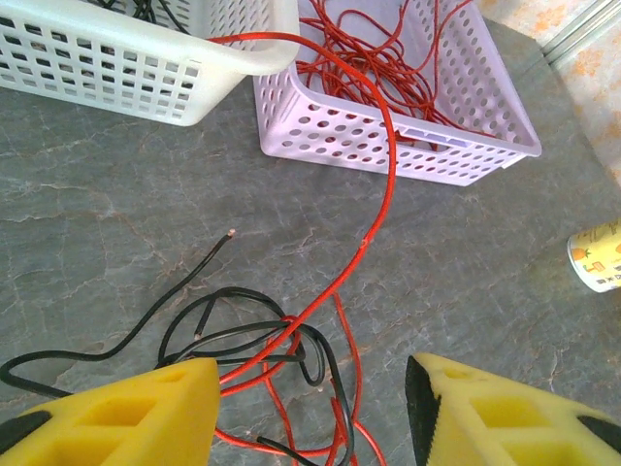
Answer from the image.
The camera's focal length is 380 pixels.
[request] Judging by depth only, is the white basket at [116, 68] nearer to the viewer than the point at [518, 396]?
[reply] no
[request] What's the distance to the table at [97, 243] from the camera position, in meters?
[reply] 0.22
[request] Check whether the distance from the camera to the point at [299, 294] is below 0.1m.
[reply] no
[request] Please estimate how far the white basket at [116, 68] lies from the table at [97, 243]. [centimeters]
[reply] 10
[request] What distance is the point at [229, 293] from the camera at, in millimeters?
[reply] 243
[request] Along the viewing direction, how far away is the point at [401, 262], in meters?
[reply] 0.32
